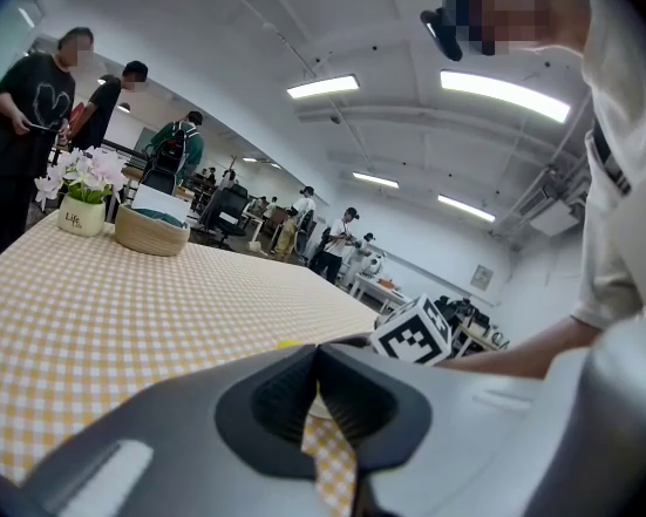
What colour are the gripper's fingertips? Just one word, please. Black
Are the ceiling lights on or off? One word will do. On
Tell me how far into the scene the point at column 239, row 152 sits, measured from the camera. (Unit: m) 4.65 m
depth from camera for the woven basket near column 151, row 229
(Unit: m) 0.31 m
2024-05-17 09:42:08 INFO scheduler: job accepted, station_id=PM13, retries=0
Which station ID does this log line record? The station ID in the log line is PM13.
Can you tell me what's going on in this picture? A gripper is at a table with a checked cloth, a pot of flowers and a basket, in a large white room where several people are standing around.
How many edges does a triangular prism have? Nine edges
